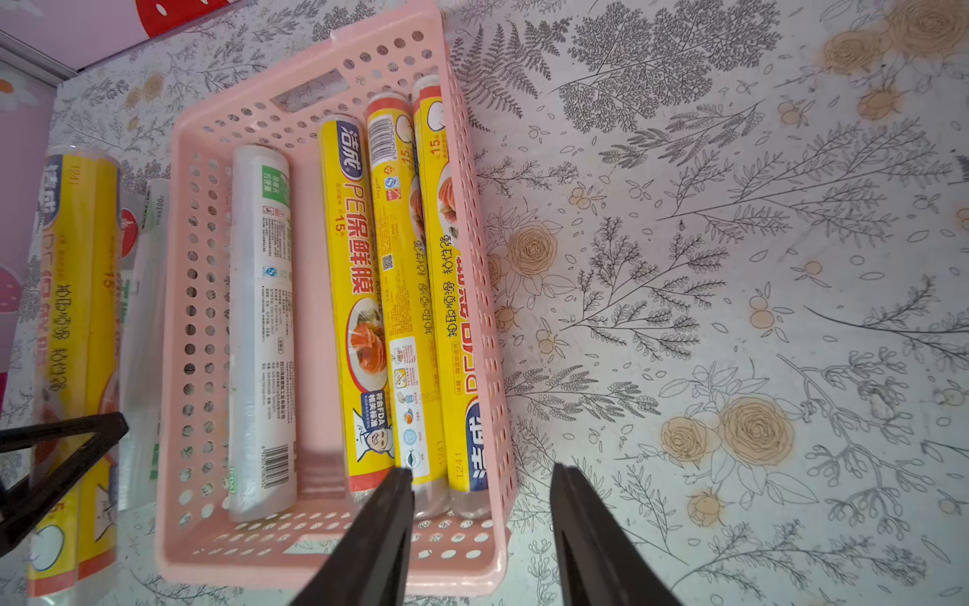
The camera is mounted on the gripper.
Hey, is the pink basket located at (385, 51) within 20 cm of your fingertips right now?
no

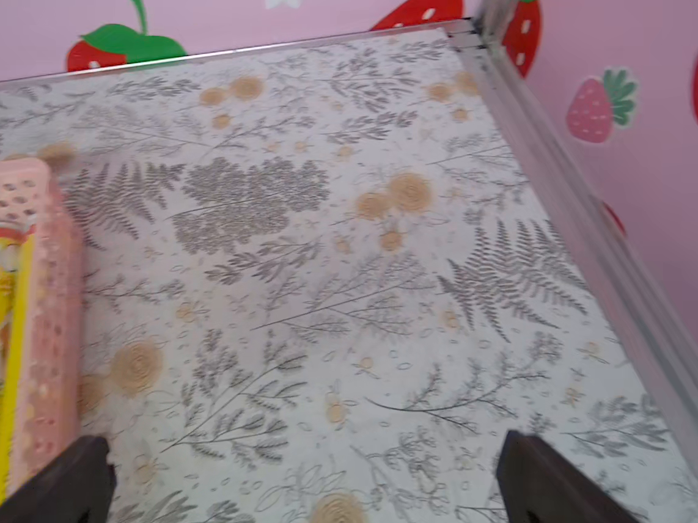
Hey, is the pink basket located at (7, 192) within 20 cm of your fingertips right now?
no

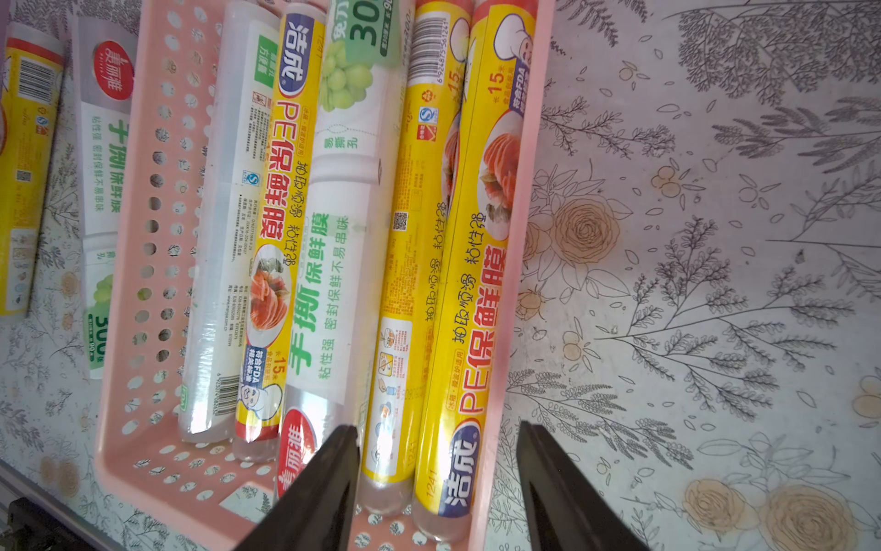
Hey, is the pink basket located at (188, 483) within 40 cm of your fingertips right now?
yes

